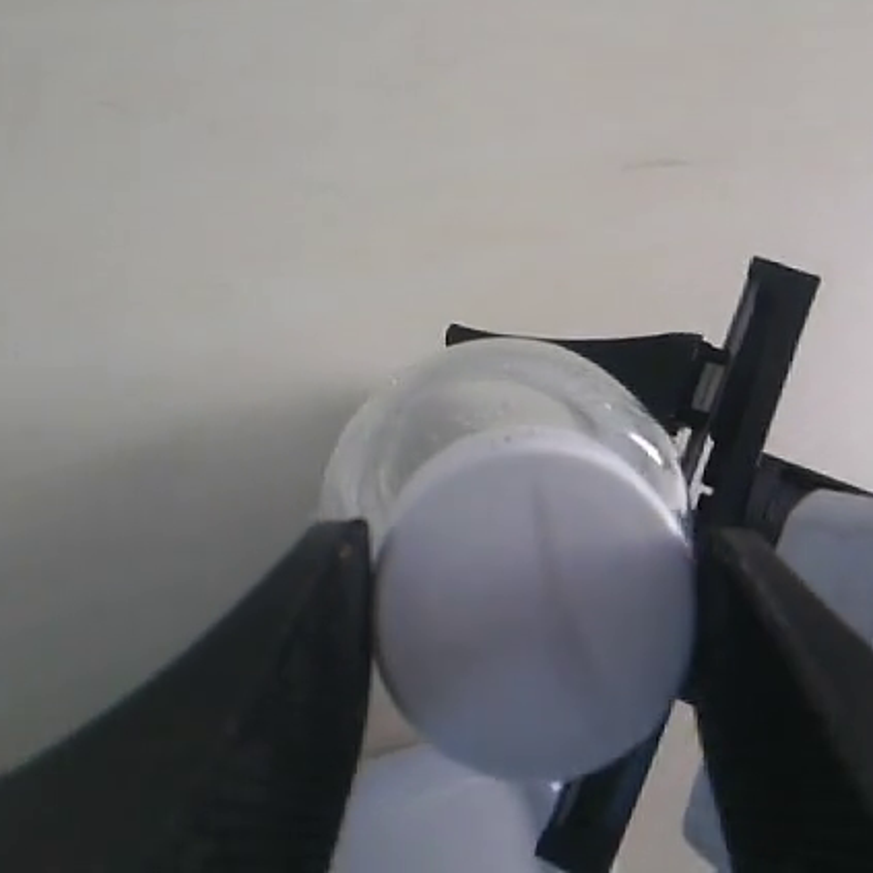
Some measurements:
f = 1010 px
The bottle cap located at (x=533, y=605) sits 0.02m from the gripper's fingertips.
